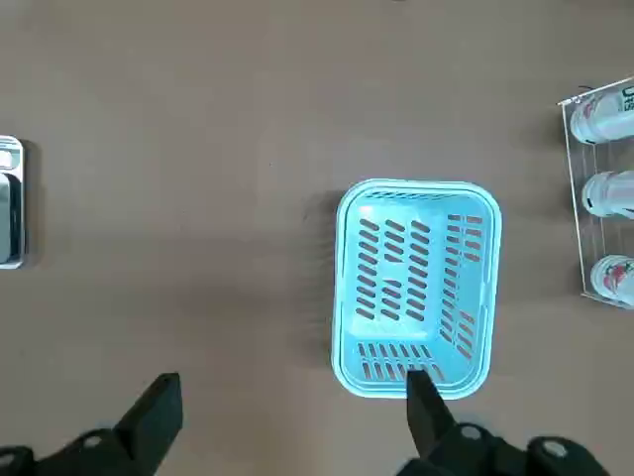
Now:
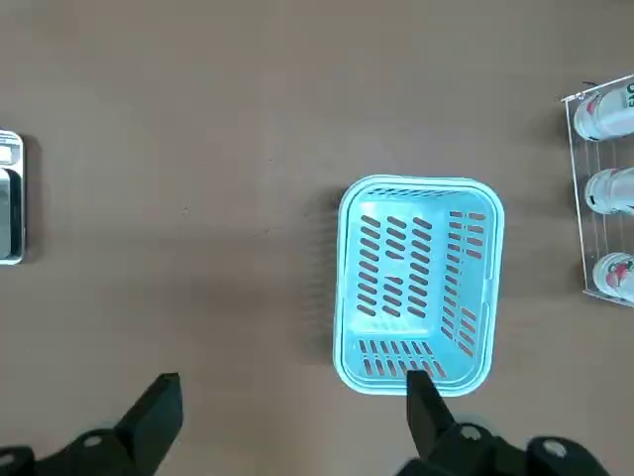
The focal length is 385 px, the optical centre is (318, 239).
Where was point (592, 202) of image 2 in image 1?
[590, 205]
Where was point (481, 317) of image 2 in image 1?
[480, 320]
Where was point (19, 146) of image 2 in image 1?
[19, 150]
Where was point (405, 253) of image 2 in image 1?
[404, 256]
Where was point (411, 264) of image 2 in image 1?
[410, 267]
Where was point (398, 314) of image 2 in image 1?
[397, 318]
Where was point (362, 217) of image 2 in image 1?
[360, 221]
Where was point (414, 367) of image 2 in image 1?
[413, 369]
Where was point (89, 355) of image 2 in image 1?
[88, 359]
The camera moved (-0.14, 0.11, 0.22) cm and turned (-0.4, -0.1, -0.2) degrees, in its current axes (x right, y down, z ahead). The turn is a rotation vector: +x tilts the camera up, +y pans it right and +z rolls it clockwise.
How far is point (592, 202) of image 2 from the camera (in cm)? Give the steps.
Same point in image 1: (590, 205)
Lens distortion: small
Without the rotation = (590, 205) rotated by (0.4, 0.1, 0.2) degrees = (591, 203)
Shift in x = 591 − 592 = -1 px, too small to triangulate
Depth by eye ≈ 57.1 cm
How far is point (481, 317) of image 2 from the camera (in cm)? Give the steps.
Same point in image 1: (480, 320)
Lens distortion: small
Without the rotation = (480, 320) rotated by (0.4, 0.1, 0.2) degrees = (480, 318)
Shift in x = 480 − 481 = -1 px, too small to triangulate
Depth by eye ≈ 48.9 cm
